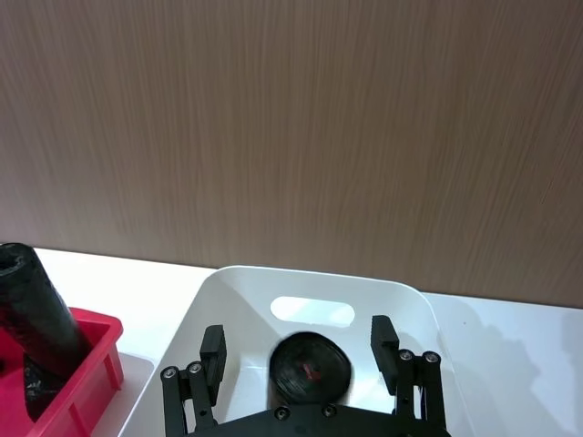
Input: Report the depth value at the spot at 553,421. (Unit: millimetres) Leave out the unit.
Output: 326
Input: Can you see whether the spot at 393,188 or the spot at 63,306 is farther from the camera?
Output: spot at 393,188
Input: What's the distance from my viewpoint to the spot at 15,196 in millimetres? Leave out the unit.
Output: 492
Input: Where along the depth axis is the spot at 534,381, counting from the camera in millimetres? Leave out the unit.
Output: 359
